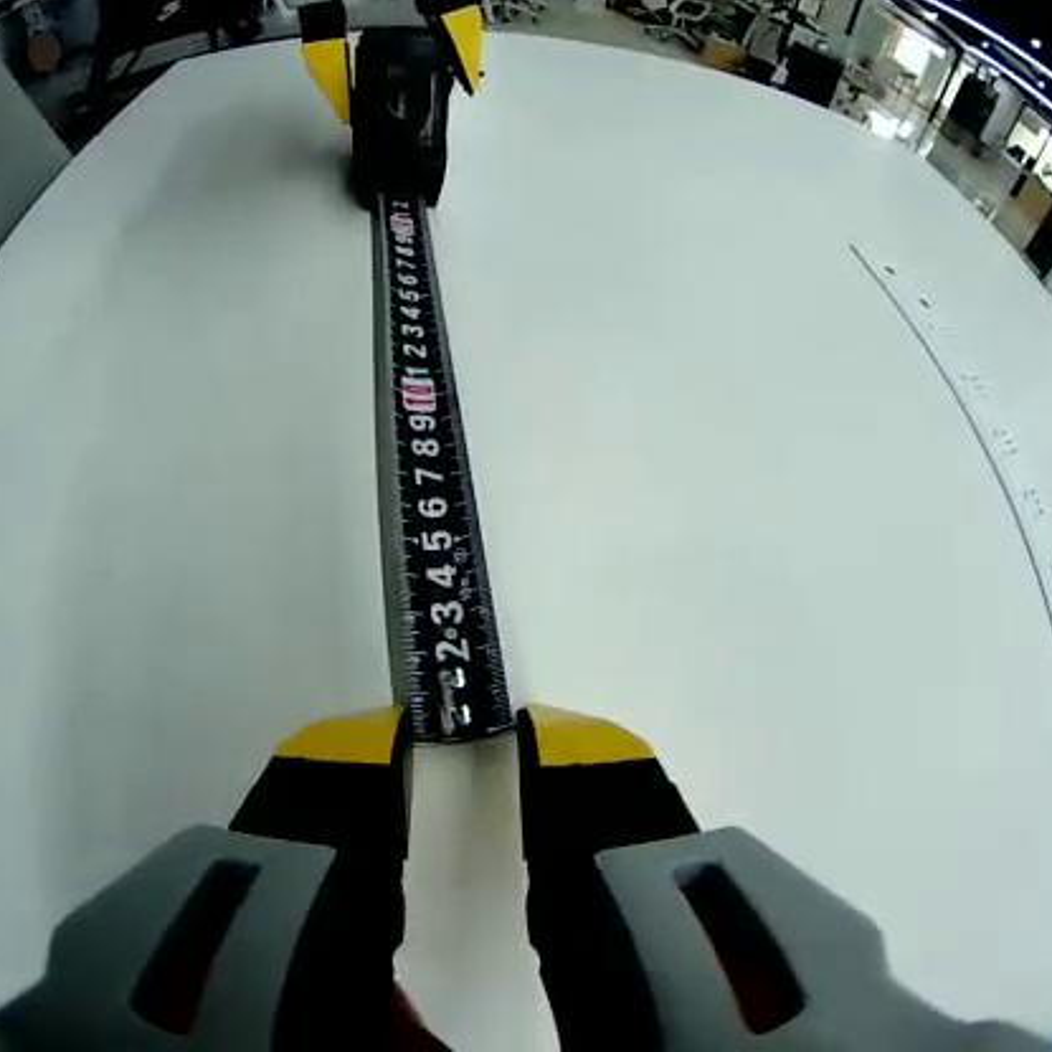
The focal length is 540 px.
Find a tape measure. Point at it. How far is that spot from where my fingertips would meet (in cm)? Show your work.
Where the fingertips would meet: pixel (467, 704), depth: about 12.5 cm
Tape measure: pixel (439, 596), depth: about 13.1 cm
Ahead = object depth - fingertip depth = 13.1 - 12.5 = 0.6 cm
Right of the fingertips: about -0.7 cm
Down from the fingertips: about -2.7 cm
Straight-line distance = sqrt(ahead^2 + right^2 + down^2) = sqrt(0.6^2 + (-0.7)^2 + (-2.7)^2) = 2.9 cm
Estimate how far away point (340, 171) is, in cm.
26.8
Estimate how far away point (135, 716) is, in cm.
11.8
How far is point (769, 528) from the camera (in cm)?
16.2
